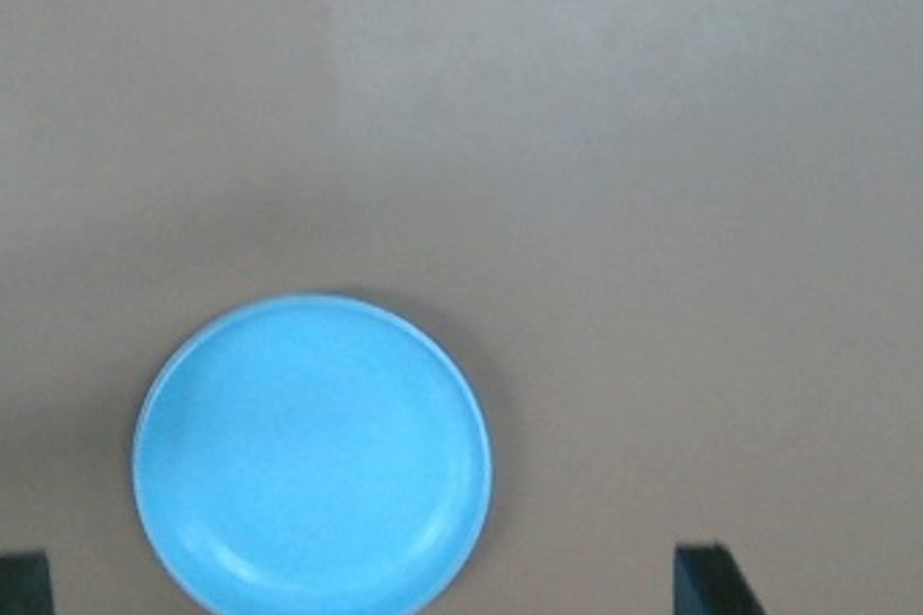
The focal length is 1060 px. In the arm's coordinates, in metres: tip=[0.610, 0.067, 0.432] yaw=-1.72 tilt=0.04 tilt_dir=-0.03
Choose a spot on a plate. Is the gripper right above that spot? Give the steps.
Plate: at (309, 450)
Spot straight below the gripper: (410, 229)
Offset right in the picture ≈ -0.060 m
Offset up in the picture ≈ -0.126 m
Picture right, in the arm's axes = (cos(yaw), sin(yaw)) = (cos(-1.72), sin(-1.72)) = (-0.149, -0.989)
Picture up, in the arm's axes = (-sin(yaw), cos(yaw)) = (0.989, -0.149)
Move = offset right × picture right + offset up × picture up = -0.060 × (-0.149, -0.989) + (-0.126) × (0.989, -0.149) = (-0.116, 0.078) m
Target = tip + move = (0.610, 0.067) + (-0.116, 0.078) = (0.494, 0.145) m
Length of the move = √((-0.116)² + 0.078²) = 0.140 m
Lined up (within 0.02 m)? 0.140 ≥ 0.02, so no
